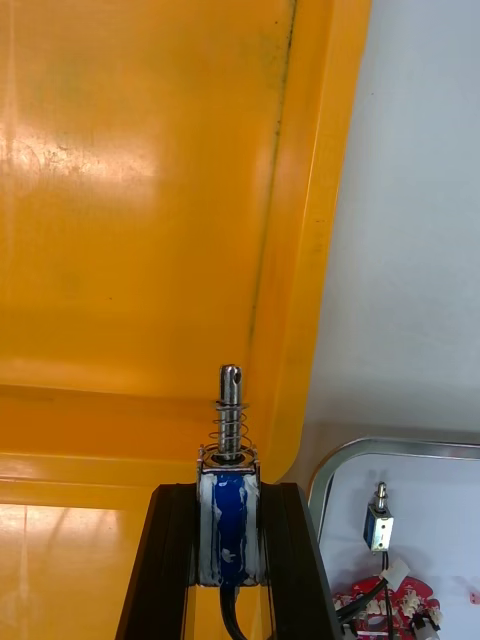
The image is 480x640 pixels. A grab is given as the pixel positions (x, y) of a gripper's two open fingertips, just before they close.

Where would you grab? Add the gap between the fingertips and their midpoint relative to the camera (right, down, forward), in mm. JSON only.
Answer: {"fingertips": [[353, 509], [399, 510]], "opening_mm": 36, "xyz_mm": [108, 148, 289]}

